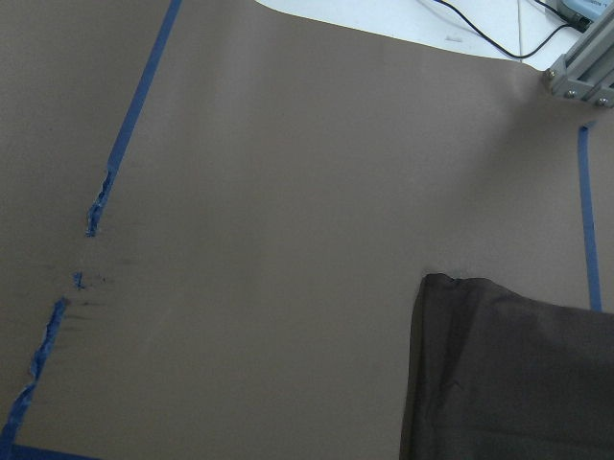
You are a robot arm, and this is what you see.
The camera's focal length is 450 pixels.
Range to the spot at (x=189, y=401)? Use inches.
around 11.6 in
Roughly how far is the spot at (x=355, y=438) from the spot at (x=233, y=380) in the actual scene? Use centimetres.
around 9.0 cm
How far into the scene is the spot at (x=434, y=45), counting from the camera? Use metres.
around 0.585 m
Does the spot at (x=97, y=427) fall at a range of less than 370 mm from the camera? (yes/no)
yes
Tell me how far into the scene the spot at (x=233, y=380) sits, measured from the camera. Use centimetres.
around 30.3 cm
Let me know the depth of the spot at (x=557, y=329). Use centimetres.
around 34.6 cm
